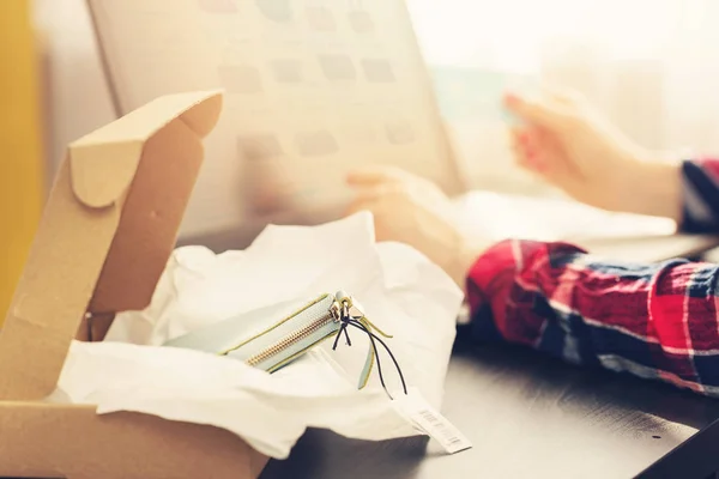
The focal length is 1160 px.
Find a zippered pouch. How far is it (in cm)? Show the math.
Position in the image: (287, 334)
Edges: (164, 344), (390, 337)
Size in the image = sqrt((390 - 164)^2 + (344 - 337)^2) = 226 px
Actual size: about 15.1 cm
Distance = focal length * actual size / size in the image = 1160 * 15.1 / 226 = 77.5 cm
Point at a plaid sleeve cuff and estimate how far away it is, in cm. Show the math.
Position in the image: (513, 287)
Edges: (478, 340), (543, 242)
Size in the image = sqrt((543 - 478)^2 + (340 - 242)^2) = 118 px
Actual size: about 9.9 cm
Distance = focal length * actual size / size in the image = 1160 * 9.9 / 118 = 97.3 cm
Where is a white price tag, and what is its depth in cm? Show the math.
Position in the image: (430, 420)
Edges: (396, 394), (464, 449)
Size in the image = sqrt((464 - 396)^2 + (449 - 394)^2) = 87 px
Actual size: about 6.0 cm
Distance = focal length * actual size / size in the image = 1160 * 6.0 / 87 = 80.0 cm
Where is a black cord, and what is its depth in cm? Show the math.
Position in the image: (374, 347)
Edges: (342, 317), (406, 393)
Size in the image = sqrt((406 - 342)^2 + (393 - 317)^2) = 99 px
Actual size: about 6.6 cm
Distance = focal length * actual size / size in the image = 1160 * 6.6 / 99 = 77.3 cm
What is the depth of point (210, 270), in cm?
96.2
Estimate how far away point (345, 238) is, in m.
0.938
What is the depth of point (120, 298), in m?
0.920
